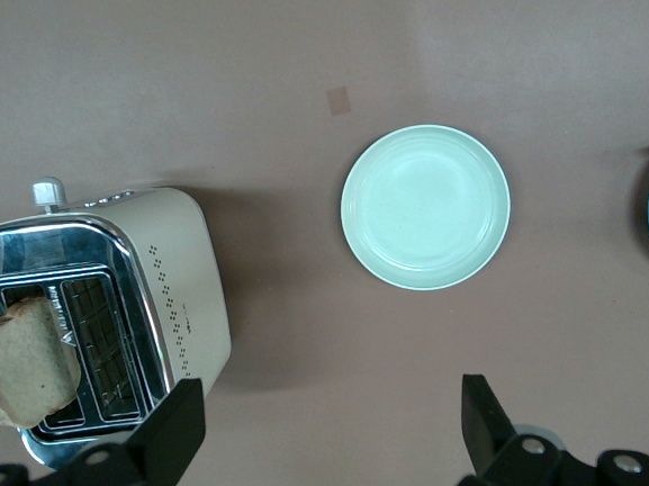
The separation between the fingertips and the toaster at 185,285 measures 0.320 m.
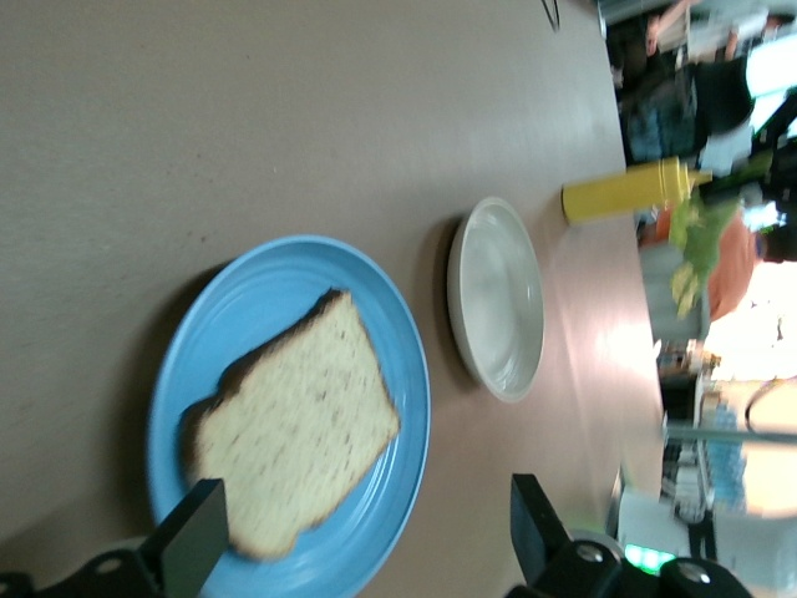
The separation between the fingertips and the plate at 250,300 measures 0.131 m.
